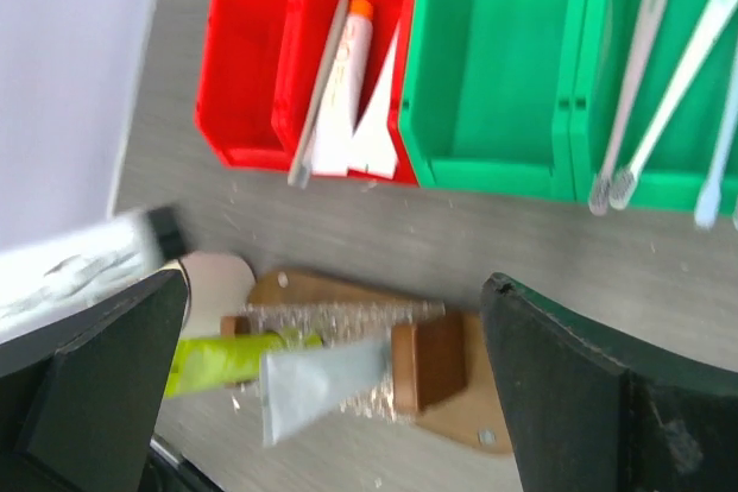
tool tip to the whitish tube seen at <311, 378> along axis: 4.1 cm
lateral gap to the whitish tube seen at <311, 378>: 1.3 cm to the left
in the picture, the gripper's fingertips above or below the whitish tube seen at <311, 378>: above
